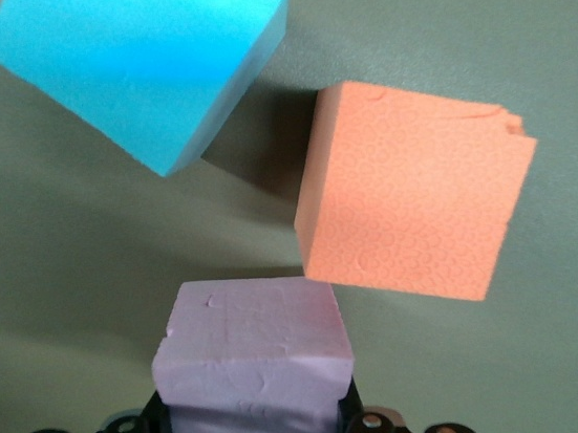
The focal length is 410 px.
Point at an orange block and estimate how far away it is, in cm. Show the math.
Location: (413, 177)
Edges: (398, 290), (429, 95)
Span in the image = sqrt((429 - 398)^2 + (290 - 95)^2) = 197 px
True span ≈ 5.8 cm
Depth = focal length * true span / span in the image = 410 * 5.8 / 197 = 12.1 cm
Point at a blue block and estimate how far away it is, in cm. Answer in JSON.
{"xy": [152, 60], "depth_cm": 11.0}
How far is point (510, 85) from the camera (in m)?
0.165
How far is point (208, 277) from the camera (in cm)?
18.8
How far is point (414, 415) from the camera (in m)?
0.213
